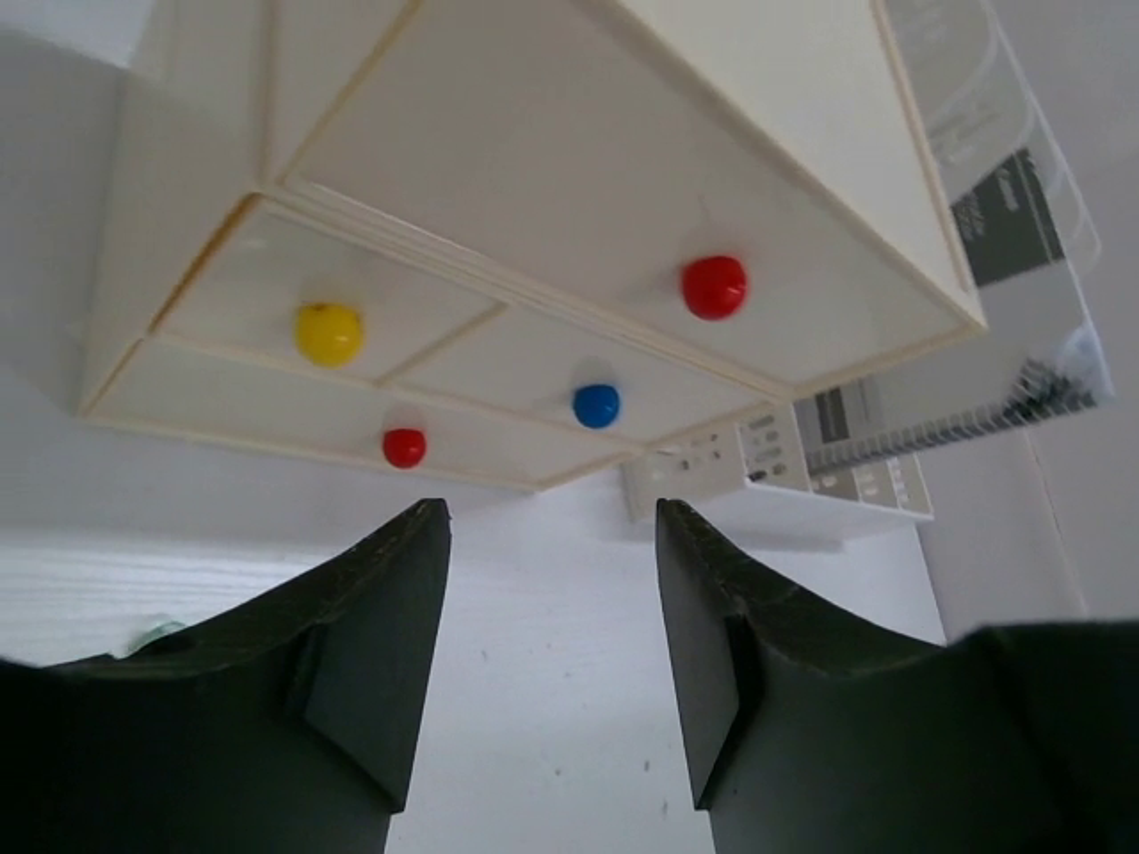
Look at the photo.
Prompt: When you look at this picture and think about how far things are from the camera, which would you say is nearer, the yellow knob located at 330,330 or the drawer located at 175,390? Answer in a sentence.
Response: That's the yellow knob.

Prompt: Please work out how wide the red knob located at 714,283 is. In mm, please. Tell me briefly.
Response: Somewhere near 18 mm.

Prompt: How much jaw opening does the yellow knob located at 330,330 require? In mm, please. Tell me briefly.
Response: 18 mm or so.

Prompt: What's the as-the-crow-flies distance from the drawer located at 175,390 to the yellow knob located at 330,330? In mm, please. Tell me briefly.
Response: Approximately 81 mm.

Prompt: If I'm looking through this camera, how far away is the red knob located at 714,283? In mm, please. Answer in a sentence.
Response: Its depth is about 191 mm.

